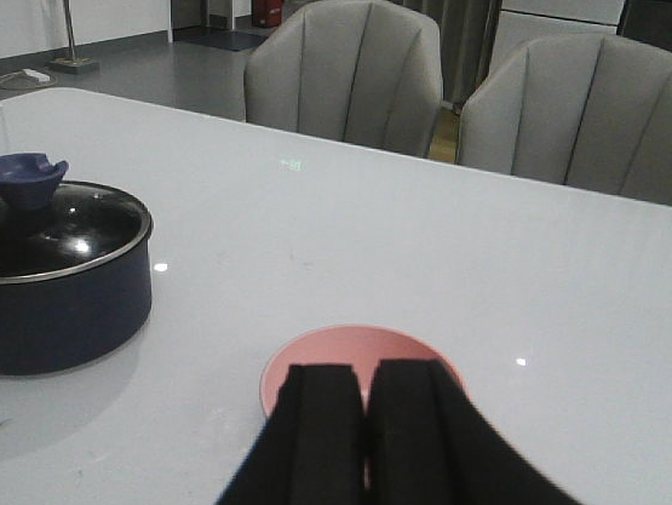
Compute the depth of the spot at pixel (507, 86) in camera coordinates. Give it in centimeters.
122.9 cm
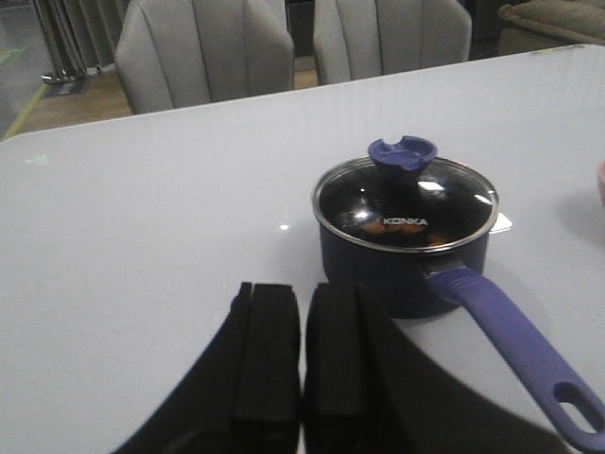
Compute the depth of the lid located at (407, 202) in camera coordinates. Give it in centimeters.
40.4 cm
